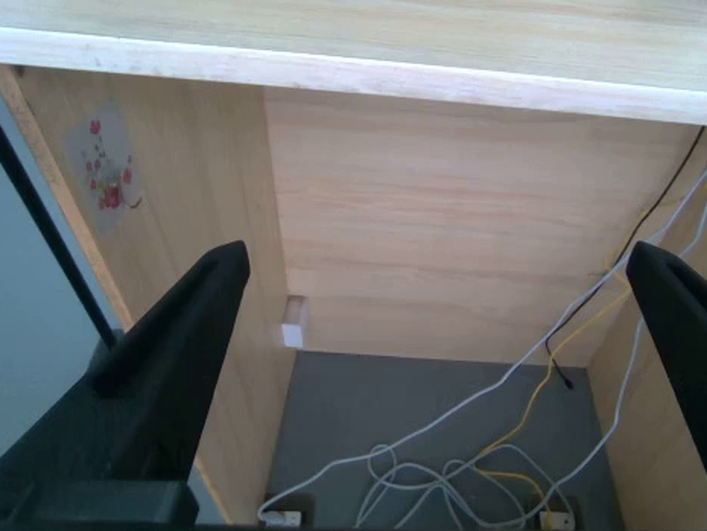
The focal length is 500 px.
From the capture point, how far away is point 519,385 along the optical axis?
1142 millimetres

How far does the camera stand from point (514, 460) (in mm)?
1040

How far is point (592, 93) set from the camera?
0.901 feet

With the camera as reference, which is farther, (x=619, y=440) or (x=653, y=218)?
(x=619, y=440)

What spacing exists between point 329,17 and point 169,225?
0.862ft

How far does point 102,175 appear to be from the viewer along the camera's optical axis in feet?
1.31

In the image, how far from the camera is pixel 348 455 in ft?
3.44

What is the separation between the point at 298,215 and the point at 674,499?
2.693 ft

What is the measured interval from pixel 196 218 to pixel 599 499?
96.3 cm

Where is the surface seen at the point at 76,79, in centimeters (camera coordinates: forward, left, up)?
(36.3, 18.4, 12.4)

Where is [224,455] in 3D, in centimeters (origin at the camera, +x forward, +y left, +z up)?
(70.7, 17.5, -26.0)

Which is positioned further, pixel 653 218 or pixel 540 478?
pixel 540 478

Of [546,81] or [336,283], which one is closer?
[546,81]

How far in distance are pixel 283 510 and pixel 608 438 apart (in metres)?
0.69

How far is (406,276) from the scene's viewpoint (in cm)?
101.9

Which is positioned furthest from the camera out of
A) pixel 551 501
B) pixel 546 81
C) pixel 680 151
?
pixel 551 501

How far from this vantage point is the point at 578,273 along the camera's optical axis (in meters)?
0.97

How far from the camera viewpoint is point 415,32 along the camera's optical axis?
30.1 cm

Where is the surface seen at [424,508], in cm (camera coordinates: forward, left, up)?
(98.5, -14.1, -48.3)

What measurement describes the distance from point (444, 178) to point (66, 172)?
0.60 metres

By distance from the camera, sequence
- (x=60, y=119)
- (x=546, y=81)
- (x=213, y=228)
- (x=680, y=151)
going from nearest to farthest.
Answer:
(x=546, y=81), (x=60, y=119), (x=213, y=228), (x=680, y=151)

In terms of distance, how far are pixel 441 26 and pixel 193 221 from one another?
0.34 m

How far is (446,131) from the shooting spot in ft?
2.59
